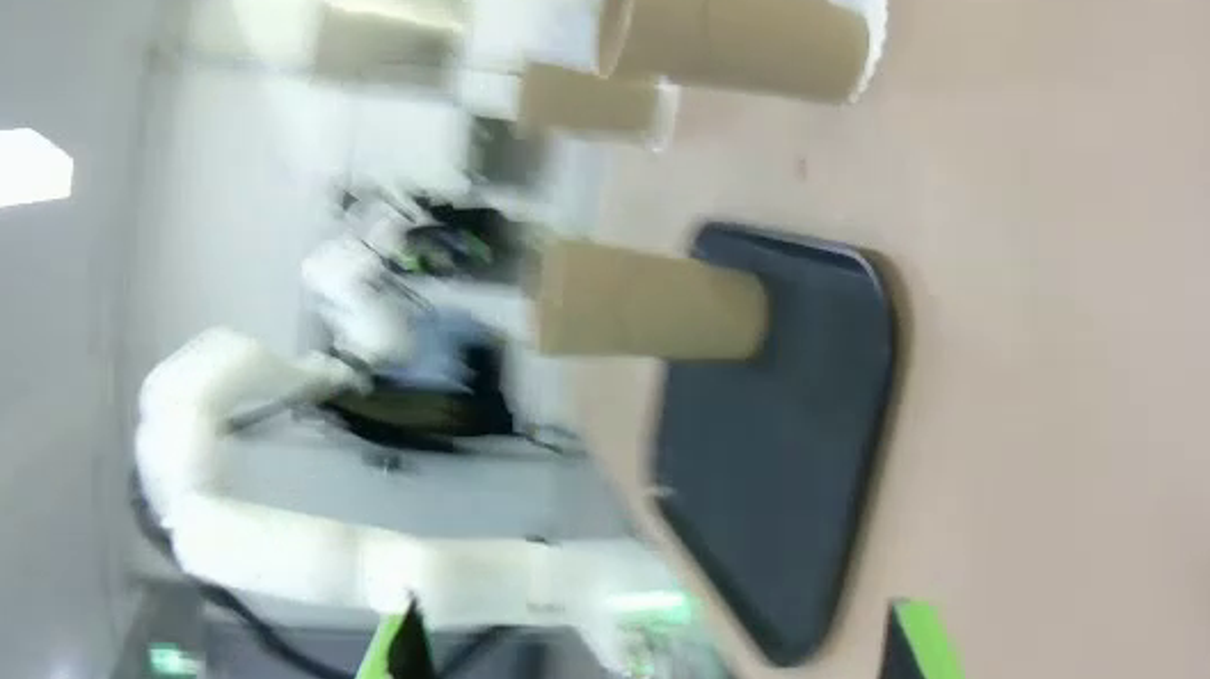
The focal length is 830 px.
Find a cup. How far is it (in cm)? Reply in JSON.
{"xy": [607, 300], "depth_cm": 53.7}
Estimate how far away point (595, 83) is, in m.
0.818
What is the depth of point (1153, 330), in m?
0.272
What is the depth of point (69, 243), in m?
2.841
